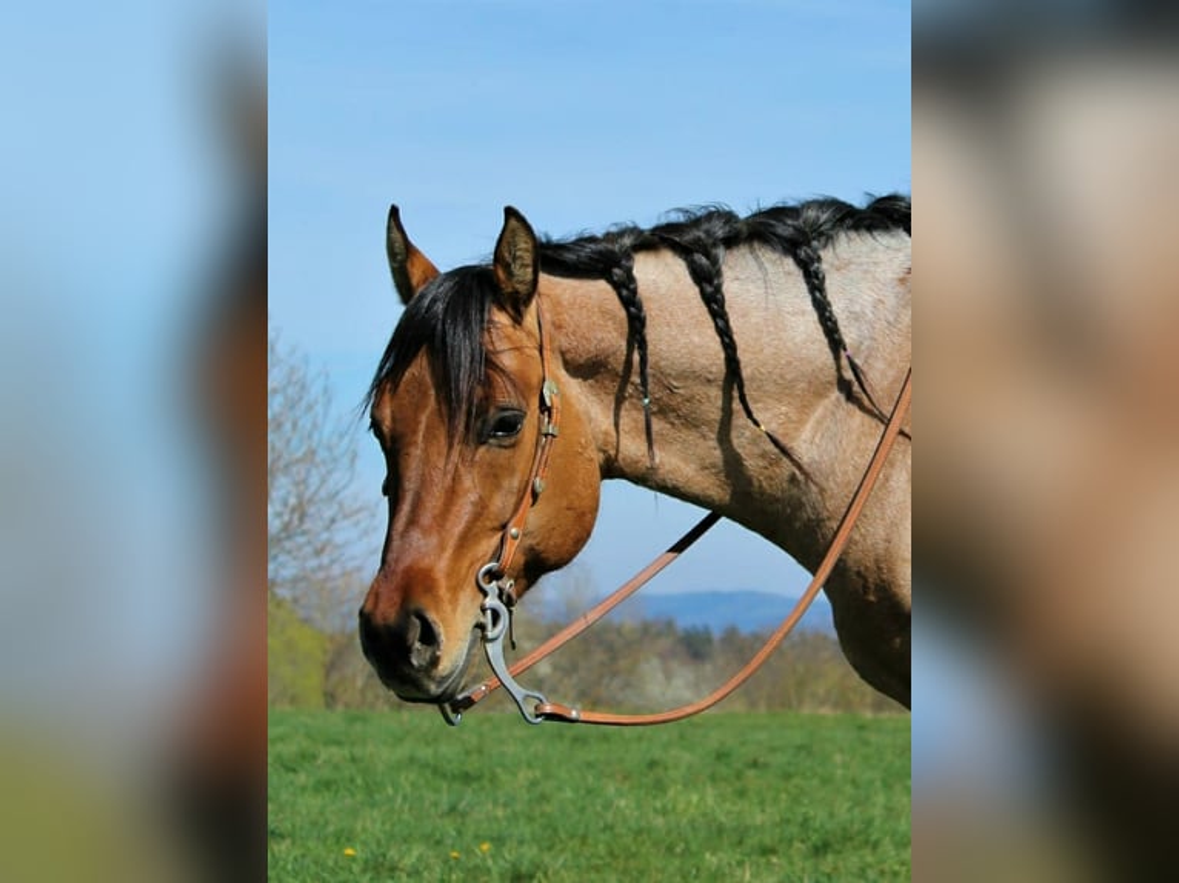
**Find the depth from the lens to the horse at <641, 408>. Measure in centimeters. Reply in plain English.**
Approximately 283 cm.

